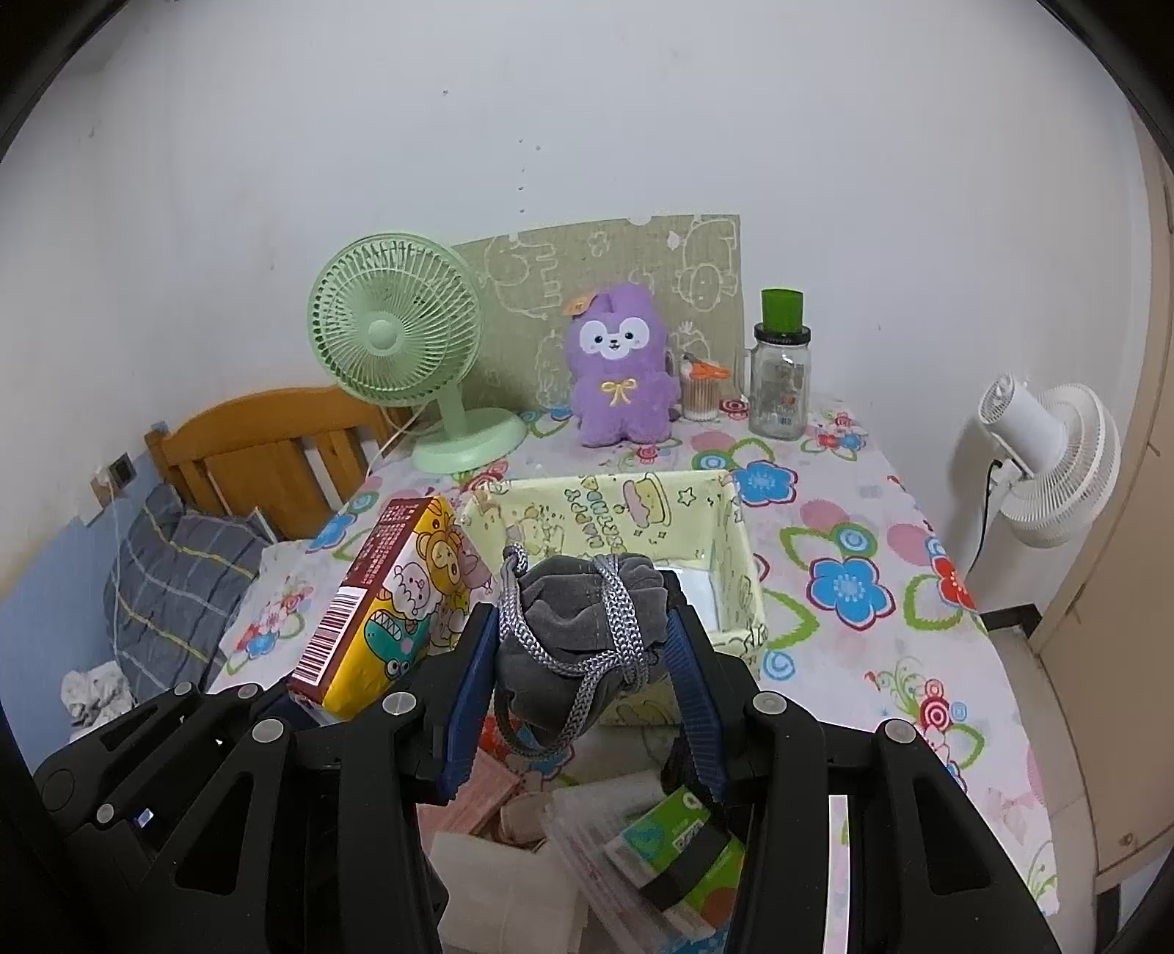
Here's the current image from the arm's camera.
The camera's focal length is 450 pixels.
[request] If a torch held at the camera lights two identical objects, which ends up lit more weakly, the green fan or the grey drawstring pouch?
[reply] the green fan
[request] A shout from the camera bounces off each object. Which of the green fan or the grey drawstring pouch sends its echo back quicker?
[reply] the grey drawstring pouch
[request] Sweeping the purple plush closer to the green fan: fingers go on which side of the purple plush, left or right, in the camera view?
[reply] right
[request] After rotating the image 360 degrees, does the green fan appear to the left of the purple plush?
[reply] yes
